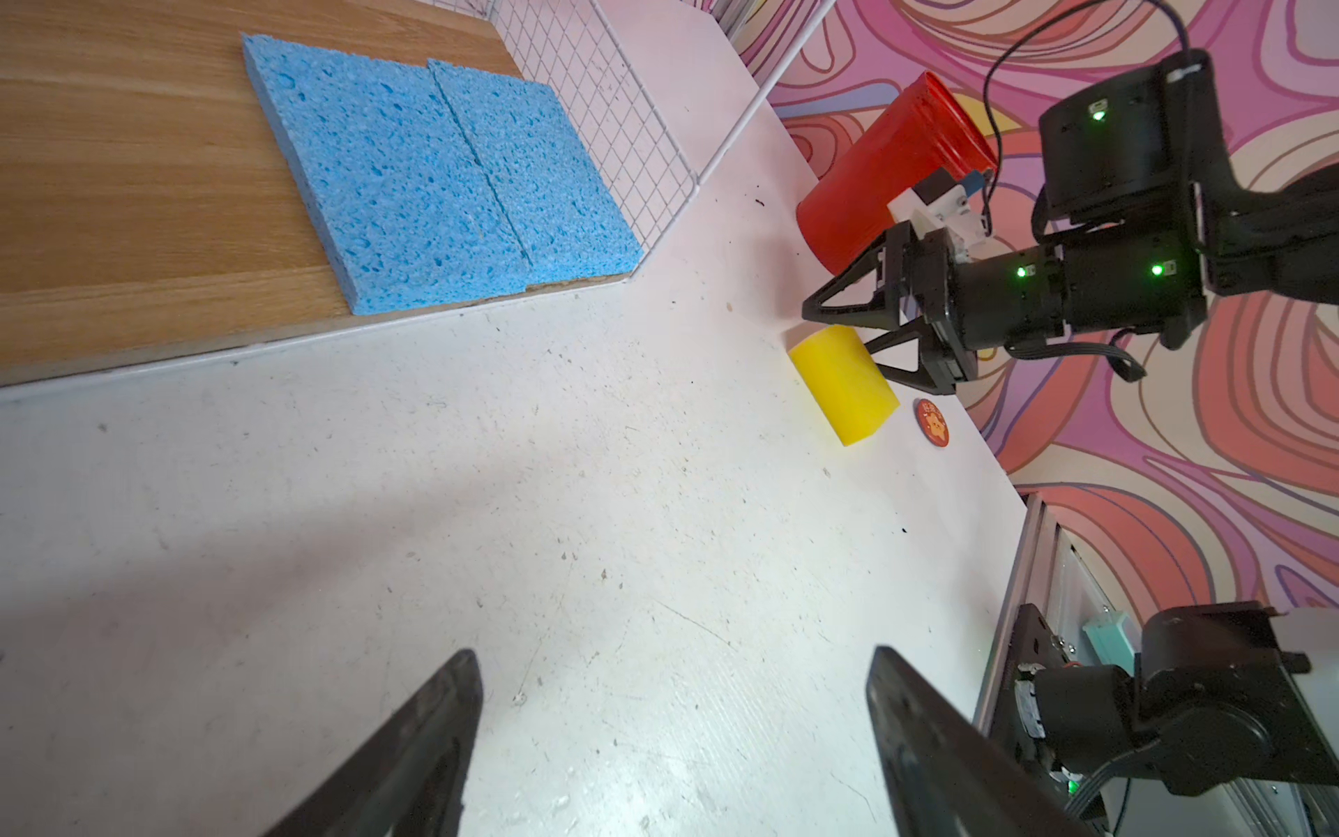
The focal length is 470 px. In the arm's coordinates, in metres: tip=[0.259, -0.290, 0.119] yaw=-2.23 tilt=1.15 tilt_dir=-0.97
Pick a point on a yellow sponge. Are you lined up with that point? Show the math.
Yellow sponge: at (853, 393)
Spot straight below the gripper: (496, 711)
Gap right in the picture ≈ 0.223 m
Gap up in the picture ≈ 0.202 m
Picture right, in the arm's axes = (cos(yaw), sin(yaw)) = (cos(-2.23), sin(-2.23)) = (-0.612, -0.790)
Picture up, in the arm's axes = (-sin(yaw), cos(yaw)) = (0.790, -0.612)
Move = gap right × picture right + gap up × picture up = 0.223 × (-0.612, -0.790) + 0.202 × (0.790, -0.612) = (0.023, -0.300) m
Target = tip + move = (0.259, -0.290) + (0.023, -0.300) = (0.282, -0.590) m
Length of the move = √(0.023² + (-0.300)²) = 0.301 m
Lined up (within 0.02 m)? 0.301 ≥ 0.02, so no
